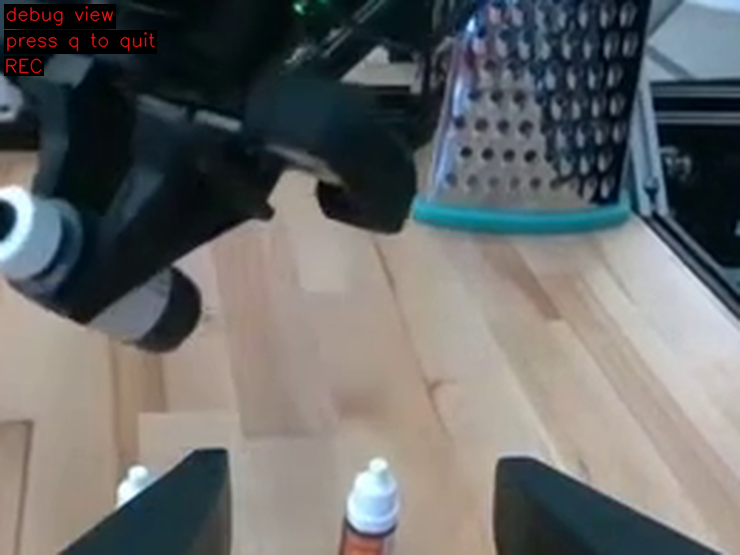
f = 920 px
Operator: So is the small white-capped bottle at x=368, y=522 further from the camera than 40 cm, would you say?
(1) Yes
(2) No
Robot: (2)
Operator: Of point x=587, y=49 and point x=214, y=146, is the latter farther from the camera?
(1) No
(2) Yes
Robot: (1)
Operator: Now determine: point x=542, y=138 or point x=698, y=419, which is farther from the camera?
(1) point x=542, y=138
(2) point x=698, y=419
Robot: (1)
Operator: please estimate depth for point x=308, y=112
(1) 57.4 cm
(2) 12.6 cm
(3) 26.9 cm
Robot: (3)
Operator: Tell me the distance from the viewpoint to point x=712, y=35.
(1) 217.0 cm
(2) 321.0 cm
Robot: (2)
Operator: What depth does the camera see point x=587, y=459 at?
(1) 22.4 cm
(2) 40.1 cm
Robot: (2)
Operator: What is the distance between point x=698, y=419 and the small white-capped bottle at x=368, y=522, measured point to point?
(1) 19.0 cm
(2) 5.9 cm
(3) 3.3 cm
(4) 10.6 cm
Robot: (1)
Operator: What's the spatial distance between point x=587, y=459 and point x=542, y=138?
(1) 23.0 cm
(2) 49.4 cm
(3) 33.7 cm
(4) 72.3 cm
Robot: (1)
